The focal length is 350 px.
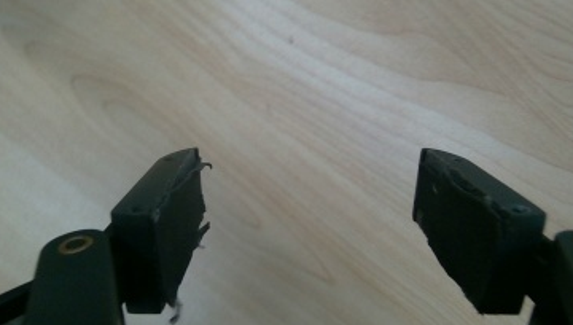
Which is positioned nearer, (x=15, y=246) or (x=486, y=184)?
(x=486, y=184)

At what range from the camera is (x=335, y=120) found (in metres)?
0.18

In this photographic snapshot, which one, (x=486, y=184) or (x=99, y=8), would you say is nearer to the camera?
(x=486, y=184)

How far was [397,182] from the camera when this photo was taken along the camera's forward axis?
18.2cm

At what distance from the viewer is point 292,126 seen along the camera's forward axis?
0.589 ft

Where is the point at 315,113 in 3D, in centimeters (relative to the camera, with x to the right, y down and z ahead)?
(1.5, -2.5, 17.9)

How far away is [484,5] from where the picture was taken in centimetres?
17.6

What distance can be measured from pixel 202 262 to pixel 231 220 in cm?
2.7

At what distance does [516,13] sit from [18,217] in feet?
0.93

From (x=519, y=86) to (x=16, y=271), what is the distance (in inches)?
11.15

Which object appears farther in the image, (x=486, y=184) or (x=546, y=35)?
(x=546, y=35)

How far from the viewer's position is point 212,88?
0.18 metres

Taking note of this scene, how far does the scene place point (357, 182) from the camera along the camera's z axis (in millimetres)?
182

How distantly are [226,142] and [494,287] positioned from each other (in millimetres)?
136

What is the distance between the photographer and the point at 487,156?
0.595 feet

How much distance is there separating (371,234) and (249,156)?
0.250ft

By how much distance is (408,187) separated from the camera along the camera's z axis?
0.598 feet

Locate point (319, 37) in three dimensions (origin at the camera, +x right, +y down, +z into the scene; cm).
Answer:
(1.7, -6.4, 17.6)

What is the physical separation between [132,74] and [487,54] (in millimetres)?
184

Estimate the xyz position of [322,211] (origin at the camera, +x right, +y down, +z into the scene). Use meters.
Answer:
(0.019, 0.025, 0.183)

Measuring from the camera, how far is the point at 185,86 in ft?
0.58
